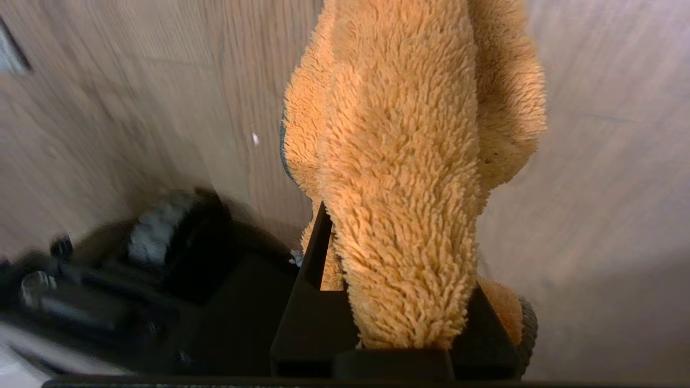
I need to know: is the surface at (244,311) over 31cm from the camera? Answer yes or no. yes
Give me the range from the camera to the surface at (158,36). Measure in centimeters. 35.4
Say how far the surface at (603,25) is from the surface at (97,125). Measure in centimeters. 57.6
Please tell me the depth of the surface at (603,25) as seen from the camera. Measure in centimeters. 24.1
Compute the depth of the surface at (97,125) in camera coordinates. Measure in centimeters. 47.9
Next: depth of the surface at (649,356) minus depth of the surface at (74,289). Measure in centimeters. 10.0
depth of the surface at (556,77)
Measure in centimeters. 27.1
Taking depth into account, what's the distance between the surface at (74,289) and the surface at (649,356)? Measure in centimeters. 70.9
